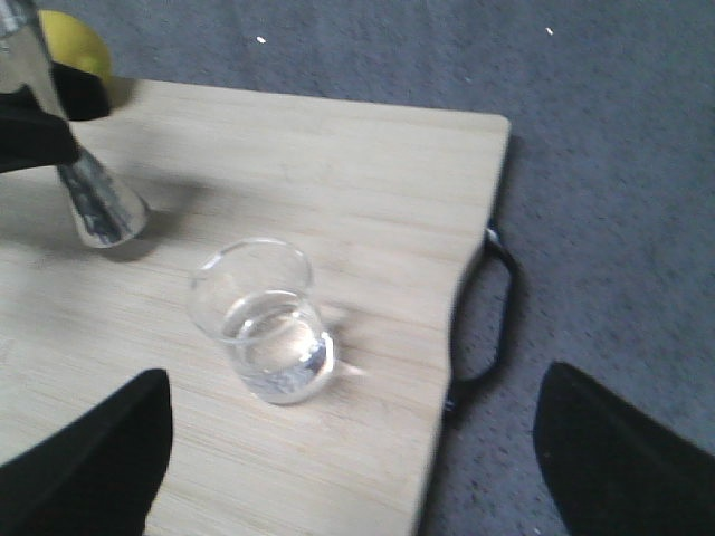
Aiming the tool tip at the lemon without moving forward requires 19 cm left and 7 cm up.
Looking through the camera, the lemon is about 37 cm away.
